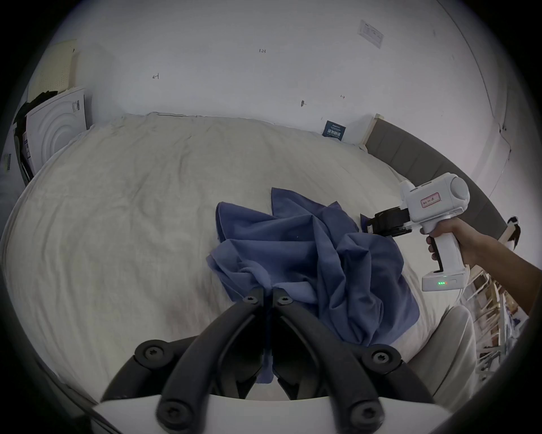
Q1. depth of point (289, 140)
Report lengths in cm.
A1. 64.1 centimetres

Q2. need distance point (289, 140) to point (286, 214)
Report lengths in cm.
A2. 49.4 centimetres

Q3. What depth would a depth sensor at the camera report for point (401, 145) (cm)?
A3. 71.2 centimetres

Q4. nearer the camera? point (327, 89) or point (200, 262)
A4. point (200, 262)

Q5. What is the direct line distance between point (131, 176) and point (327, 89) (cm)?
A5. 116.5 centimetres

